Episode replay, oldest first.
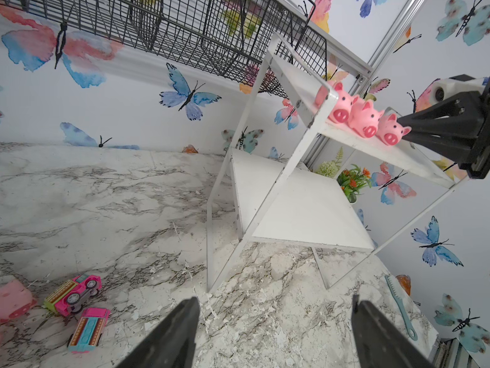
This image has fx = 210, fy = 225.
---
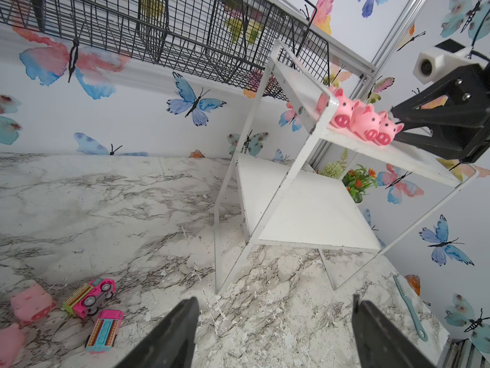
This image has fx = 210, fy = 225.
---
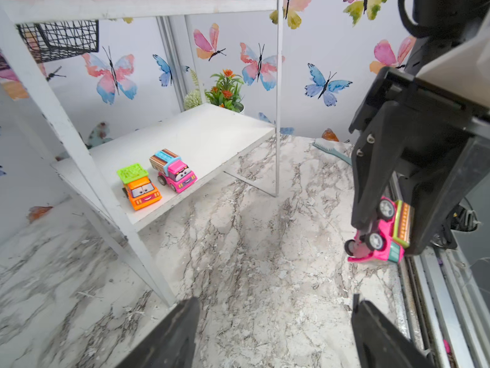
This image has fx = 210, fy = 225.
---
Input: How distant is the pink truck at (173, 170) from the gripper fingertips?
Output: It's 0.204 m.
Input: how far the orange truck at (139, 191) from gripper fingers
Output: The fingertips are 0.205 m from the orange truck at (139, 191).
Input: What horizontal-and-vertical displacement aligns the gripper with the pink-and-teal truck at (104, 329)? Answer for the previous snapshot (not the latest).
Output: Correction is 0.212 m left and 0.179 m down.
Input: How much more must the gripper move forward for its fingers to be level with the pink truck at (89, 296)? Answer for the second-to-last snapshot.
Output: About 0.130 m, forward only.
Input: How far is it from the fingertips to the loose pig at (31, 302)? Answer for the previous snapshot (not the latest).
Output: Looks like 0.344 m.
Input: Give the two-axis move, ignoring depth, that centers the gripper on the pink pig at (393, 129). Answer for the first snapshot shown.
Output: You'd go 0.133 m right and 0.035 m up.
